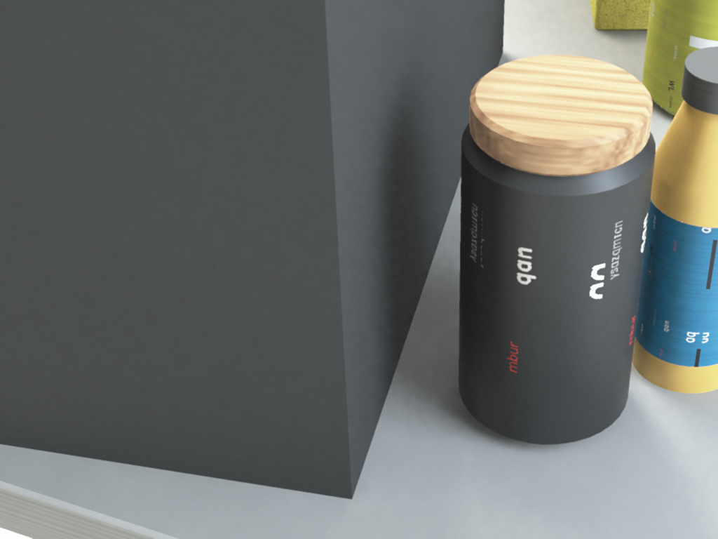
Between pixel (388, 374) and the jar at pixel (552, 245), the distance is 12.2cm.
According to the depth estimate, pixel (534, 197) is 47.9cm from the camera.
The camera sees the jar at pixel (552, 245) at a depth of 49.0cm.
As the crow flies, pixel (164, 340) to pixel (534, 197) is 14.8cm.
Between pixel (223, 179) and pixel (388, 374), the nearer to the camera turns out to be pixel (223, 179).
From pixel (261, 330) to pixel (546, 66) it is 14.6cm.
